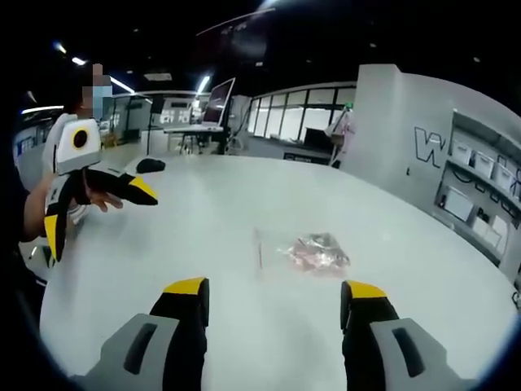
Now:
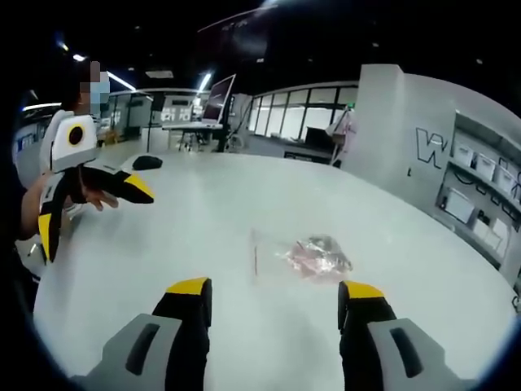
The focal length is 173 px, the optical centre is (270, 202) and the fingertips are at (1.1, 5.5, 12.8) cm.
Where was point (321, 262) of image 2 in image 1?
[321, 257]
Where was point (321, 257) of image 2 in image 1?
[321, 253]
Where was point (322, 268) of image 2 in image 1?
[322, 262]
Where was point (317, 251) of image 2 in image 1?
[317, 247]
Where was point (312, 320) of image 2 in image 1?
[311, 317]
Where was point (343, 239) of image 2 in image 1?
[342, 237]
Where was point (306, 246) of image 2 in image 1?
[306, 243]
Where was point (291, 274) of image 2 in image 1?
[293, 269]
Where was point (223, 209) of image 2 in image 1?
[226, 210]
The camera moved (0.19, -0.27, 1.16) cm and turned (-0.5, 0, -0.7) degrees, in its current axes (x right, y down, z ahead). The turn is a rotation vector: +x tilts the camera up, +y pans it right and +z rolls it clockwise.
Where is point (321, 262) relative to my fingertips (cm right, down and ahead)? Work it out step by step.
Match in image 1: (321, 257)
Lens distortion: small
With the camera's turn undone = (321, 257) rotated by (0.5, 0, 0.7) degrees = (320, 256)
Parallax in y = 256 - 262 = -6 px, too small to triangulate
Depth: about 19.7 cm
Right of the camera: about 6.3 cm
Down from the camera: about 7.4 cm
From the fingertips = (right, down, depth) - fingertips = (6.3, 7.4, 19.7) - (1.1, 5.5, 12.8) = (5.2, 1.9, 6.9) cm
Is that point where the fingertips would close? no
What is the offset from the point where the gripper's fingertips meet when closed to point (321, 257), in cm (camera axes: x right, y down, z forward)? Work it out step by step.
Match in image 1: (321, 253)
Lens distortion: small
With the camera's turn undone = (321, 253) rotated by (0.5, 0, 0.7) degrees = (320, 252)
Parallax in y = 252 - 257 = -5 px, too small to triangulate
Depth: about 20.3 cm
Right of the camera: about 6.4 cm
Down from the camera: about 6.9 cm
From the fingertips = (right, down, depth) - fingertips = (6.4, 6.9, 20.3) - (1.1, 5.5, 12.8) = (5.3, 1.4, 7.5) cm
Is that point where the fingertips would close? no
